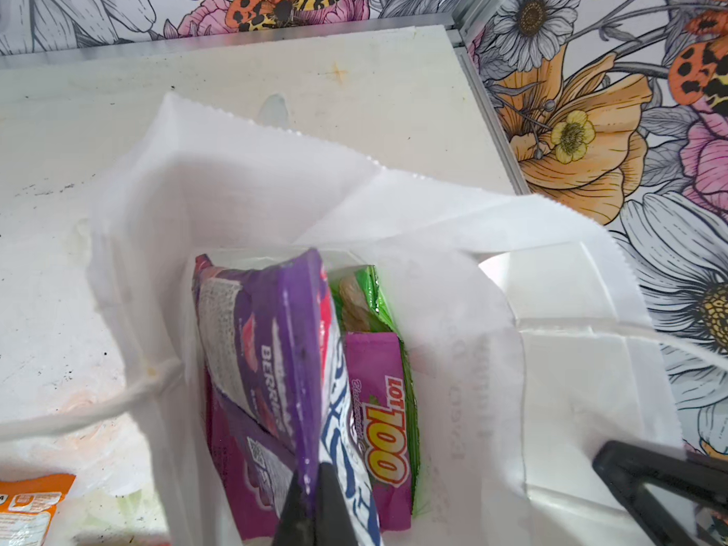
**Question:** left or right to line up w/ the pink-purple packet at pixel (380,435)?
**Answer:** I'd say right.

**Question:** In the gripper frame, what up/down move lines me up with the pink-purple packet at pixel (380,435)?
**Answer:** The gripper should go 0.107m down.

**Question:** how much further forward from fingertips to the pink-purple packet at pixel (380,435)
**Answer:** Still 0.112m.

